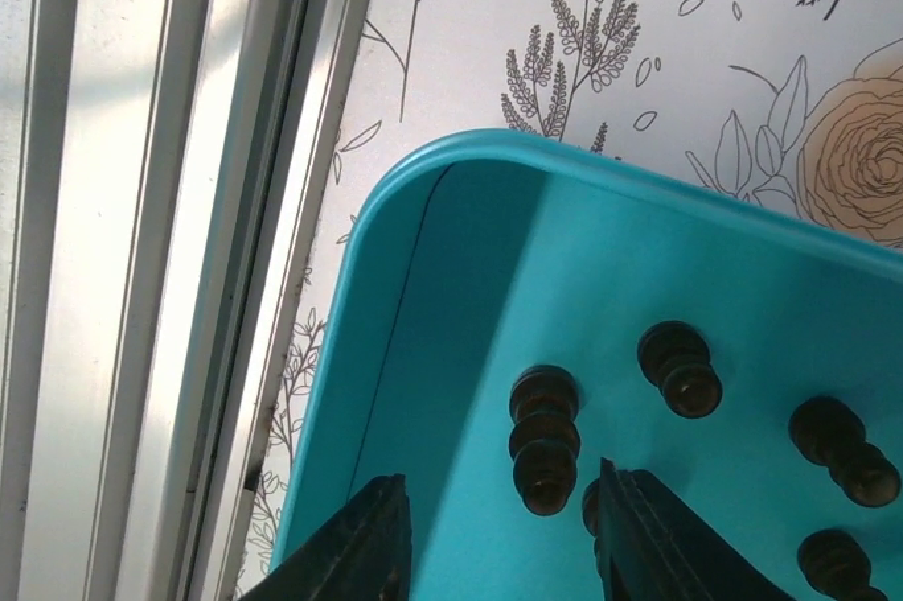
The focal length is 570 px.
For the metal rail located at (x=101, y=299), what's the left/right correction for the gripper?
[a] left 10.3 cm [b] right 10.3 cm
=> a
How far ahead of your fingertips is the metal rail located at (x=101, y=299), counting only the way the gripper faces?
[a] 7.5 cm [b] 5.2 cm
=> b
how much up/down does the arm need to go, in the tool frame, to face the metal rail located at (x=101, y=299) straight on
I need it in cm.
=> Up 1.3 cm
